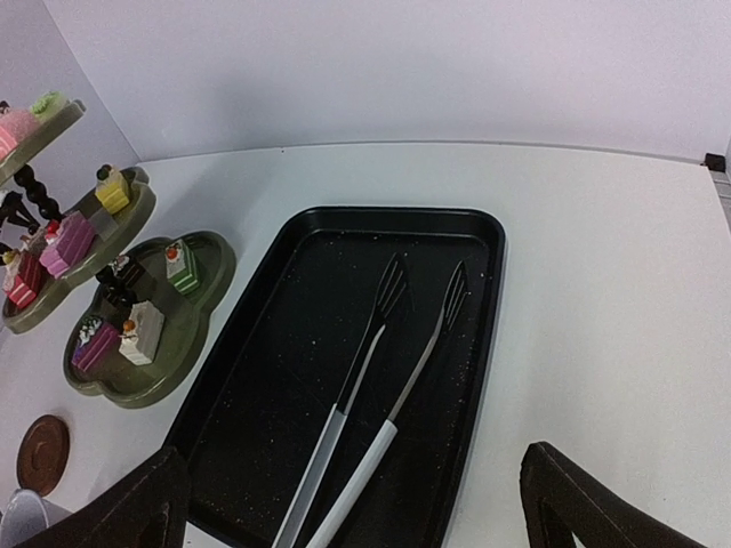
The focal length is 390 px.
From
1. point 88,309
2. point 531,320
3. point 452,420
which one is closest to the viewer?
point 452,420

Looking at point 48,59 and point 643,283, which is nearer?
point 643,283

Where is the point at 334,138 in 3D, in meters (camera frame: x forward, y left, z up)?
(0.603, 0.037, 0.218)

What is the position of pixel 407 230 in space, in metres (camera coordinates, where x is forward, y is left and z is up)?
(0.406, -0.052, 0.046)

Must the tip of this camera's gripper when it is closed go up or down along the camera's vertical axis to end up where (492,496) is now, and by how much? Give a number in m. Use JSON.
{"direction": "down", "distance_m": 0.097}

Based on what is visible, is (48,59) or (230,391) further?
(48,59)

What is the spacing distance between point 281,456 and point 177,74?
64.9cm

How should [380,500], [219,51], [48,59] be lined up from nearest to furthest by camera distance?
[380,500]
[219,51]
[48,59]

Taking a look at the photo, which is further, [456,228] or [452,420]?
[456,228]

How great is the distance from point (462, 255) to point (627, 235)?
172 millimetres

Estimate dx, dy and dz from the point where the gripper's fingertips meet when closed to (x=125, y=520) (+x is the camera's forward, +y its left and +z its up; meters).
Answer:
(-0.033, 0.047, 0.001)

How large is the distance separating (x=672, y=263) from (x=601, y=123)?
0.220 metres

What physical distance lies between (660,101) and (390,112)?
0.370 meters

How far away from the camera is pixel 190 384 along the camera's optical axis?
1.184 ft

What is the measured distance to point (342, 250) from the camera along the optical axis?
42.0 cm

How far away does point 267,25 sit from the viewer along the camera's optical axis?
1.550 ft

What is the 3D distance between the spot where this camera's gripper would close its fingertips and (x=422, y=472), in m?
0.185

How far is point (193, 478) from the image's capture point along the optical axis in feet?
0.951

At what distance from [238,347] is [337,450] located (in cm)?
14.7

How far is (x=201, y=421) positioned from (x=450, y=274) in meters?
0.267

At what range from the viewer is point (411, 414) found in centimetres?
28.1

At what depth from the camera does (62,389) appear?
1.342 ft

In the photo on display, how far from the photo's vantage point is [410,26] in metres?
0.414

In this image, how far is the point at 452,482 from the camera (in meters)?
0.221

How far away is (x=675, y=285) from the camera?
273mm

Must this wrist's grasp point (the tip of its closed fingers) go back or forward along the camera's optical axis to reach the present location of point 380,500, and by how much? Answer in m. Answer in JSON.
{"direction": "forward", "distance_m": 0.151}

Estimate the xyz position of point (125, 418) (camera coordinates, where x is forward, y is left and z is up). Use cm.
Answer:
(35.3, 25.0, -15.5)
